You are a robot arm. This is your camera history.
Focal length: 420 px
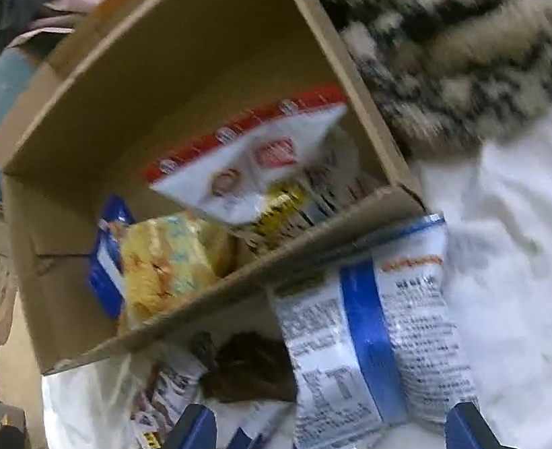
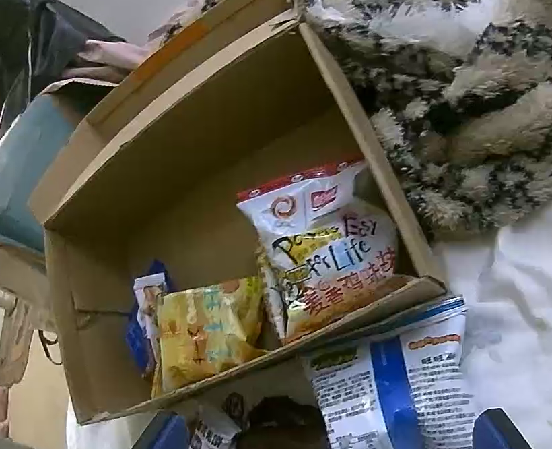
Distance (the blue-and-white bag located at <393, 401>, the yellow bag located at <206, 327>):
6.0 inches
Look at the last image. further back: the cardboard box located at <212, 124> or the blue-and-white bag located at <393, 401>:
the cardboard box
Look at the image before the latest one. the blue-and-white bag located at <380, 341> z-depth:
6.7 inches
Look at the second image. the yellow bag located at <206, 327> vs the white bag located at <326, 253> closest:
the white bag
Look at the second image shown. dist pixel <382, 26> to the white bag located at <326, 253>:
7.7 inches
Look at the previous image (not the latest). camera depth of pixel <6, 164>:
12.0 inches
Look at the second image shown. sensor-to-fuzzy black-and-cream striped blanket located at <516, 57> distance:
8.4 inches
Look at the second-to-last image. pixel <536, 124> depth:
8.0 inches
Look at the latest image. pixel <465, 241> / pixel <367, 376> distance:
4.7 inches
